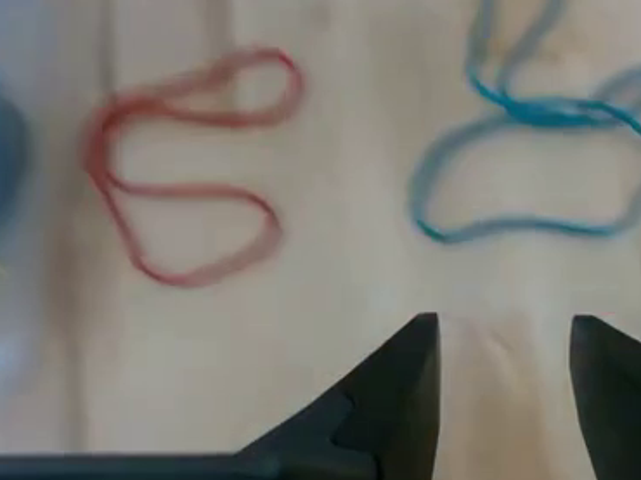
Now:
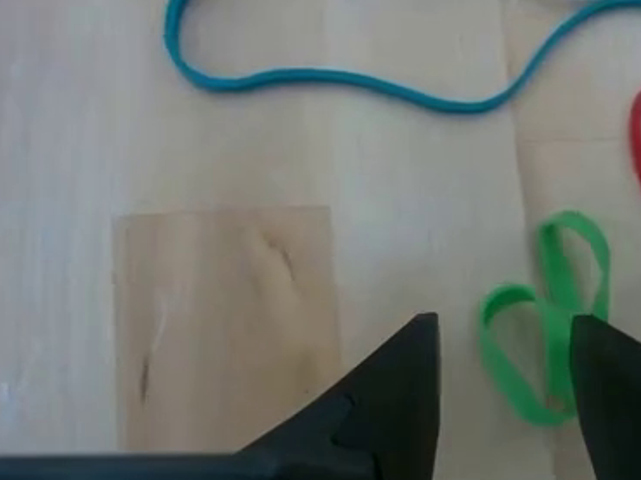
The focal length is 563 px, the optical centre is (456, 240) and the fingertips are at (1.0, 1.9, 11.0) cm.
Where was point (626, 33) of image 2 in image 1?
out of view
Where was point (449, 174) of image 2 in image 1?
[599, 276]
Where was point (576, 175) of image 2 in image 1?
out of view
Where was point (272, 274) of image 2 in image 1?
[498, 359]
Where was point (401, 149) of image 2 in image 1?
[566, 265]
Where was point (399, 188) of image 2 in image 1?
[568, 290]
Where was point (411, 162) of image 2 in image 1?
[573, 271]
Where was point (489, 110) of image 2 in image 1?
[619, 229]
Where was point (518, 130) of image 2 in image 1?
[640, 241]
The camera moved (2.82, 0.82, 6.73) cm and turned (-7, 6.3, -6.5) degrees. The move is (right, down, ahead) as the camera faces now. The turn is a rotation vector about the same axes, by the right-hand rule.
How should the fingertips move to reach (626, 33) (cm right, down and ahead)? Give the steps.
Match in image 1: out of view, so can't triangulate
Estimated depth: about 14.2 cm
Right of the camera = (x - centre x) * depth / focal length = (626 - 456) * 14.2 / 563 = 4.3 cm
Down from the camera = (y - centre y) * depth / focal length = (33 - 240) * 14.2 / 563 = -5.2 cm
Offset = (right, down, depth) - fingertips = (4.3, -5.2, 14.2) - (1.0, 1.9, 11.0) = (3.3, -7.1, 3.2) cm
Is that point where the fingertips would close? no
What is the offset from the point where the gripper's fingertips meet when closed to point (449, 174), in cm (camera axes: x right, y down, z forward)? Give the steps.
Match in image 1: (599, 276)
Lens distortion: small
Without the rotation = (599, 276) rotated by (7, -6.3, 6.5) degrees = (534, 219)
Parallax in x = 534 - 449 = 85 px
Pixels from centre = 534 - 456 = 78 px
Depth = (focal length * move right - pixels from centre * move ahead) / parallax = (563 * 2.82 - 78 * 6.73) / 85 = (1587.66 - 524.94) / 85 = 1062.72 / 85 = 12.5 cm
Right of the camera = (x - centre x) * depth / focal length = (449 - 456) * 12.5 / 563 = -0.2 cm
Down from the camera = (y - centre y) * depth / focal length = (174 - 240) * 12.5 / 563 = -1.5 cm
Offset = (right, down, depth) - fingertips = (-0.2, -1.5, 12.5) - (1.0, 1.9, 11.0) = (-1.2, -3.4, 1.5) cm
Is that point where the fingertips would close? no
